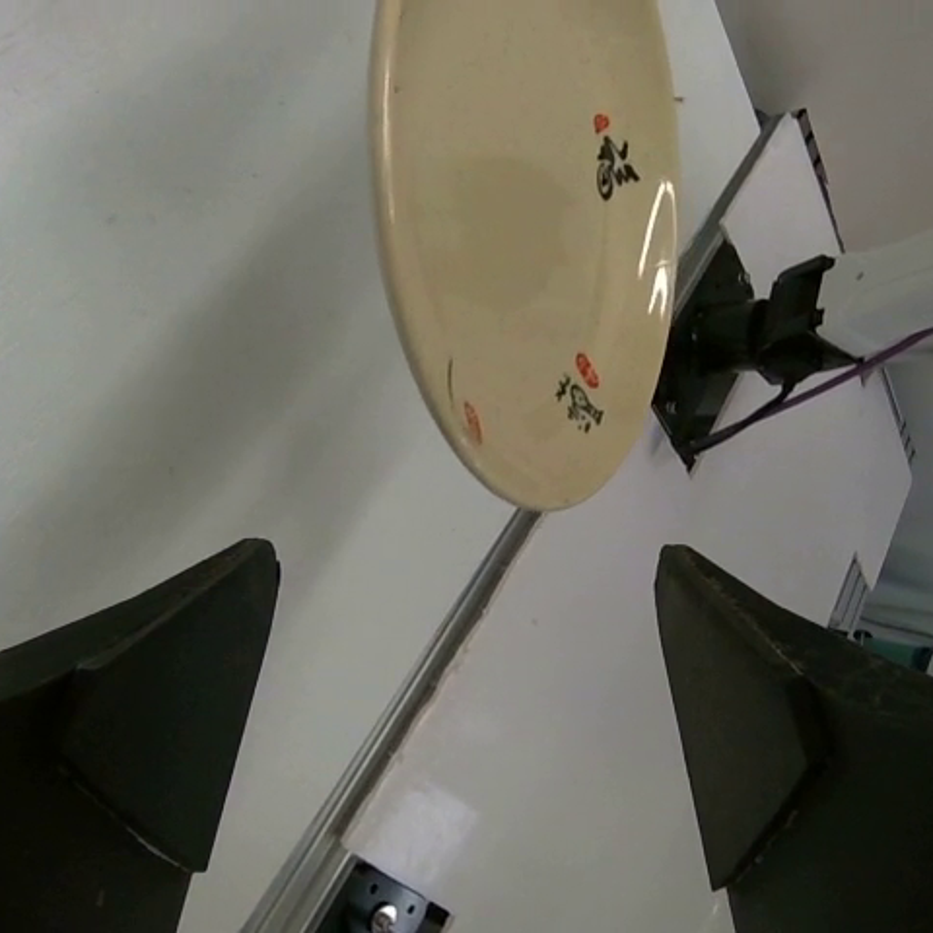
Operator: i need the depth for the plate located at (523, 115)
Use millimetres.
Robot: 198mm
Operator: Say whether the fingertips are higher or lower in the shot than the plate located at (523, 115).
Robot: lower
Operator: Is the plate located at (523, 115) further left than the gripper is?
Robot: no
